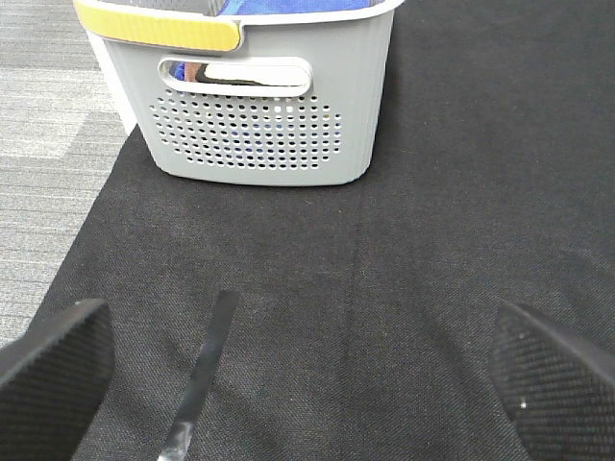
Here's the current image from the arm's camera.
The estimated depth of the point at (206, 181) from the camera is 49 centimetres.
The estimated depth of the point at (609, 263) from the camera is 42 centimetres.
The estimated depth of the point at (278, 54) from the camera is 37 centimetres.
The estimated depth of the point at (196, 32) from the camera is 35 centimetres.
